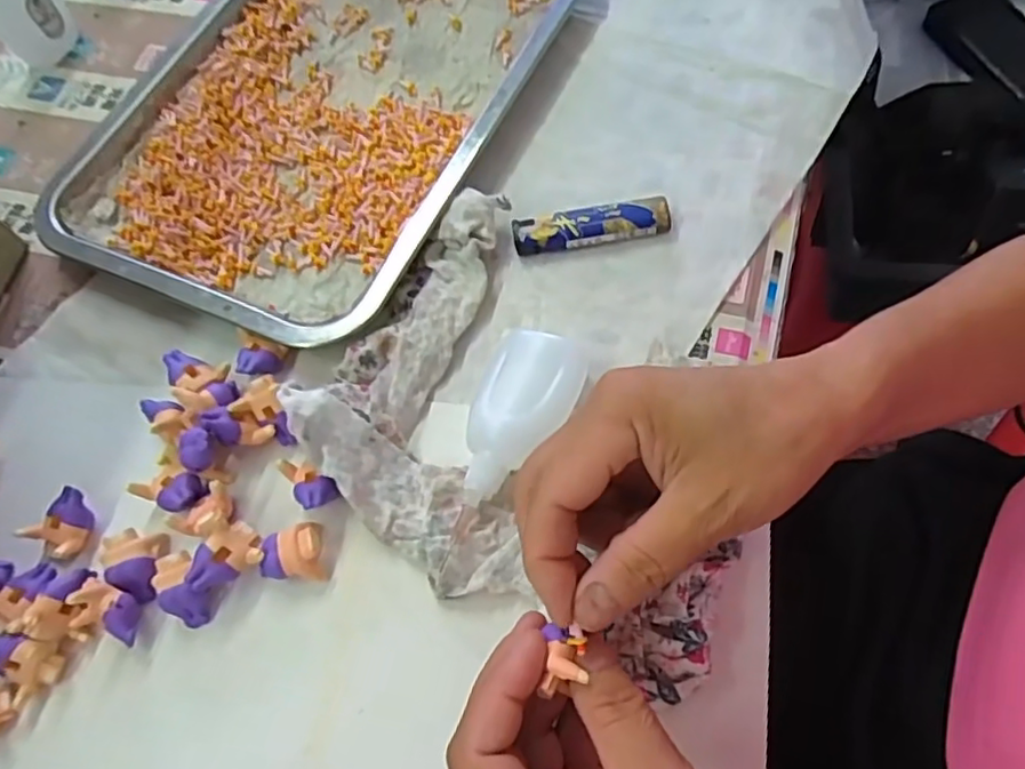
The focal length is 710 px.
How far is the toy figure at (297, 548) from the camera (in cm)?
30.7
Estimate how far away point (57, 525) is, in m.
0.310
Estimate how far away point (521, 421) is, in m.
0.305
